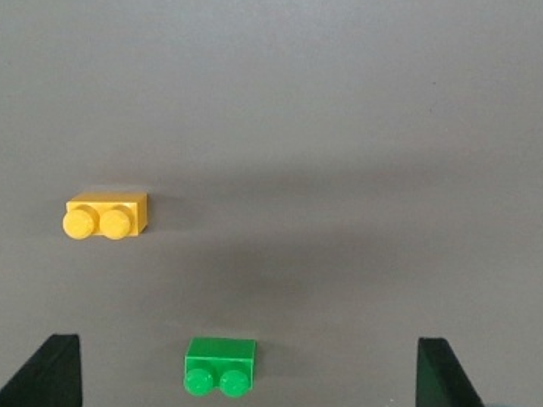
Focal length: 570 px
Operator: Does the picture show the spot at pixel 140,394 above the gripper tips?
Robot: no
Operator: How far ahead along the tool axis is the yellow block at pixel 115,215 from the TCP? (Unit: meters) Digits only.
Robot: 0.314
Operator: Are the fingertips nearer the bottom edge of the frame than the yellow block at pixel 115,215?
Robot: yes
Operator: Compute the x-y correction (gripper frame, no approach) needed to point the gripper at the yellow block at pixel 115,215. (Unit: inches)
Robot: 5.4 left; 1.3 down
